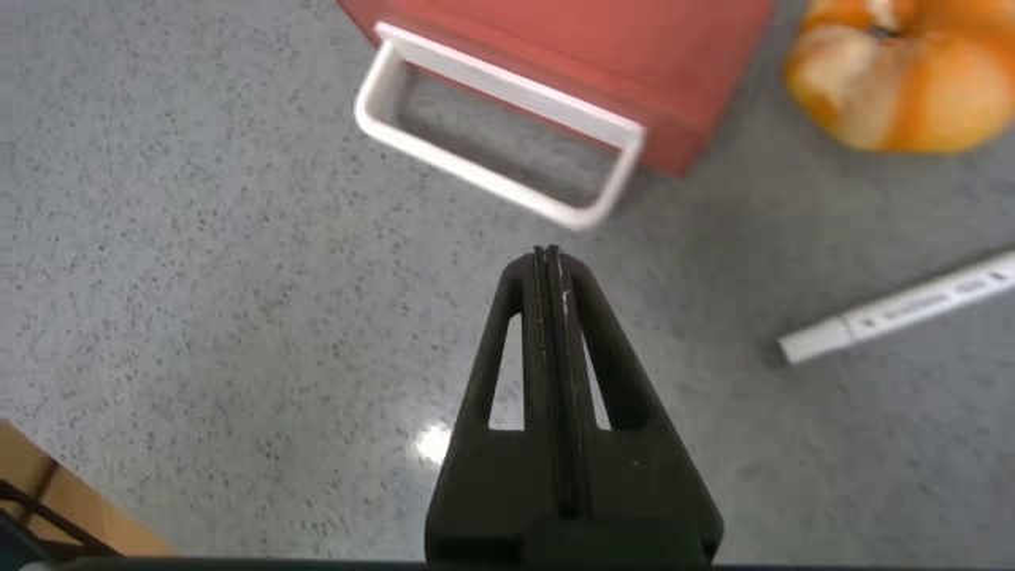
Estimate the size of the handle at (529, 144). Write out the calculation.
Physical size: about 14.9 cm
Edge pixels: (366, 75), (623, 184)
Size in the image = sqrt((623 - 366)^2 + (184 - 75)^2) = 279 px
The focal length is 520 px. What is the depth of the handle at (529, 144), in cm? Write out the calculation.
Depth = focal length * physical size / size in the image = 520 * 14.9 / 279 = 27.8 cm
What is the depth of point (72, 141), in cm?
36.2
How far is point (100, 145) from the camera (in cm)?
35.8
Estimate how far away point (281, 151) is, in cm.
33.2
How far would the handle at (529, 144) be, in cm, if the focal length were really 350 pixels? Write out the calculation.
Depth = focal length * physical size / size in the image = 350 * 14.9 / 279 = 18.7 cm
